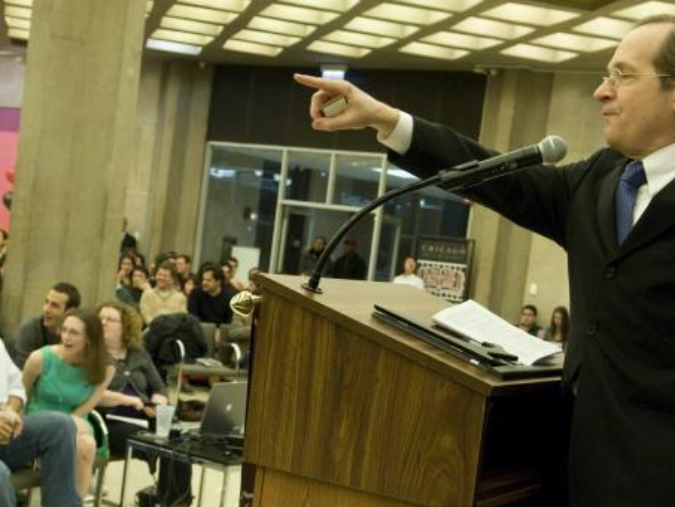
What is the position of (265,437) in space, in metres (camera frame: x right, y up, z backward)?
(-0.13, -0.35, -2.08)

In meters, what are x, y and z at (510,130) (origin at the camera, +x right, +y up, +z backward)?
(2.67, 1.89, -17.49)

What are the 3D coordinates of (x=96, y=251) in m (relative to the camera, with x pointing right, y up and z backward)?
(-1.96, 0.02, -8.97)

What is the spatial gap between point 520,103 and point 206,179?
6.11 meters

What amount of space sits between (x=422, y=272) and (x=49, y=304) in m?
11.7

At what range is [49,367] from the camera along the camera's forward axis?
584 cm

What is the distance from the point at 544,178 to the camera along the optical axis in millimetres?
2177

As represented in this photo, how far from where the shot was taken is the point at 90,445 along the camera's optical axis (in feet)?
18.5

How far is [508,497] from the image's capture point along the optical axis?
201 cm

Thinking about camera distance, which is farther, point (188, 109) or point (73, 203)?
point (188, 109)

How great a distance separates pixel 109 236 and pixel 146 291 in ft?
7.66

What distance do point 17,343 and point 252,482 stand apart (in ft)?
16.2

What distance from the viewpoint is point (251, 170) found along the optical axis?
66.8ft

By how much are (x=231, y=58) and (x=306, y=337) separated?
1803cm

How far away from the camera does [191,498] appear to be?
6.46 m

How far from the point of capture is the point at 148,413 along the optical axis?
6468 millimetres

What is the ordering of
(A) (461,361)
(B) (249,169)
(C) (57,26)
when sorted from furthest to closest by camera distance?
(B) (249,169)
(C) (57,26)
(A) (461,361)

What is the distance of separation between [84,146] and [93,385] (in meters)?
3.40

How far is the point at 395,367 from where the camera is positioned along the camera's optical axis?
1.95 meters

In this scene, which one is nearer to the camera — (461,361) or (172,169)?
(461,361)

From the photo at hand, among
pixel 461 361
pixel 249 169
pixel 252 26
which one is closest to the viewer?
pixel 461 361

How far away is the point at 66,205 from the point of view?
8.79m

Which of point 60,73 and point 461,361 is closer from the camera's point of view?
point 461,361
